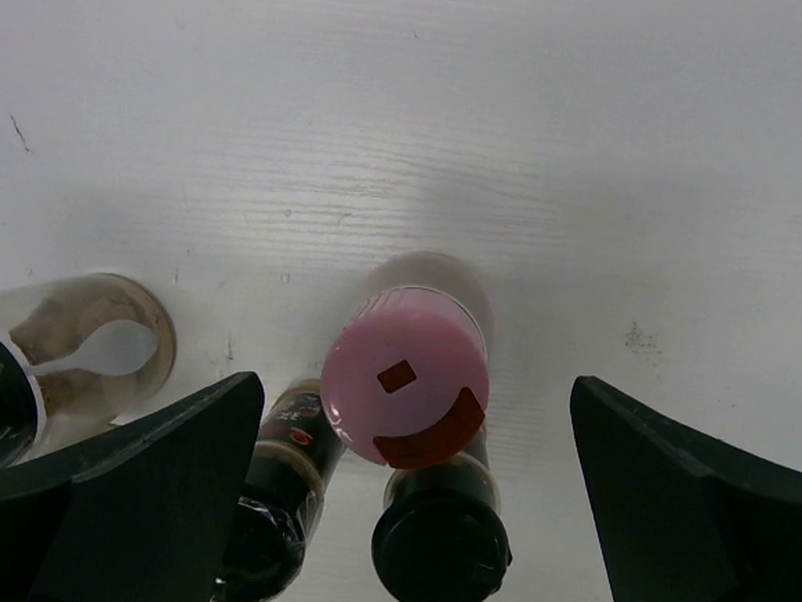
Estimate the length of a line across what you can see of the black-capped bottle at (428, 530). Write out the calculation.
Actual size ~ 3.8 cm
Endpoints: (371, 543), (497, 516)
Size in pixels = sqrt((497 - 371)**2 + (543 - 516)**2) = 129 px
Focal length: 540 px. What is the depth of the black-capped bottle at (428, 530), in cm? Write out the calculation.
Depth = focal length * actual size / size in pixels = 540 * 3.8 / 129 = 15.9 cm
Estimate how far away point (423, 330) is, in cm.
14.3
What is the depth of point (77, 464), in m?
0.081
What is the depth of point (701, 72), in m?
0.228
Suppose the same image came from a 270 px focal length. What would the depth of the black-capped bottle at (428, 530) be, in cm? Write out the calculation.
Depth = focal length * actual size / size in pixels = 270 * 3.8 / 129 = 8.0 cm
